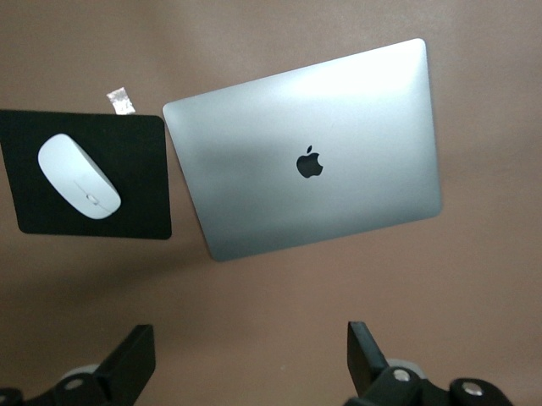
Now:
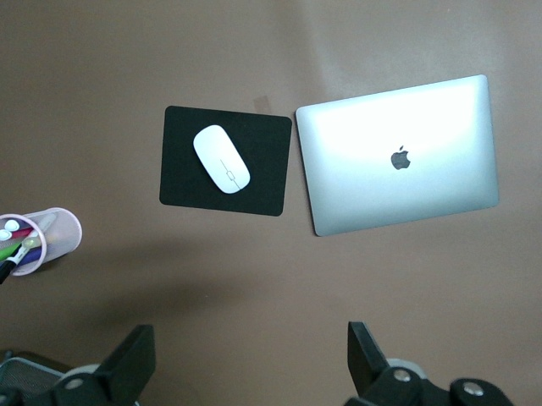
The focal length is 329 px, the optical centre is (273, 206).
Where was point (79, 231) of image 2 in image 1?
out of view
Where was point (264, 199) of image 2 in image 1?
[145, 220]
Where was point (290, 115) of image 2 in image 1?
[160, 113]
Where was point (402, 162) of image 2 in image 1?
[312, 168]
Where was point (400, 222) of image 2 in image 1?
[317, 241]
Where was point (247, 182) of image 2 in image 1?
[118, 204]
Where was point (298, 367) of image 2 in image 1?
[216, 394]
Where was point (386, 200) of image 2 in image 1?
[296, 215]
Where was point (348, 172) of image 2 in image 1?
[243, 183]
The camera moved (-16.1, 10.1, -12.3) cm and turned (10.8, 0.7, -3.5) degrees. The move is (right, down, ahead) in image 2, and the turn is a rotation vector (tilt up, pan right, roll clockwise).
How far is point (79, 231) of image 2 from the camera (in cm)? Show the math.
Match in image 1: out of view, so can't triangulate
Depth ≈ 55.0 cm
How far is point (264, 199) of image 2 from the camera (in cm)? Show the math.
Match in image 1: (145, 220)
Lens distortion: small
Without the rotation = (145, 220) rotated by (-10.8, -0.7, 3.5) degrees = (135, 275)
Shift in x = 135 - 264 = -129 px
Pixels from centre = 135 - 273 = -138 px
Depth = (focal length × move right - pixels from centre × move ahead) / shift = (329 × (-16.1) - (-138) × (-12.3)) / (-129) = (-5296.9 - 1697.4) / (-129) = -6994.3 / (-129) = 54.2 cm
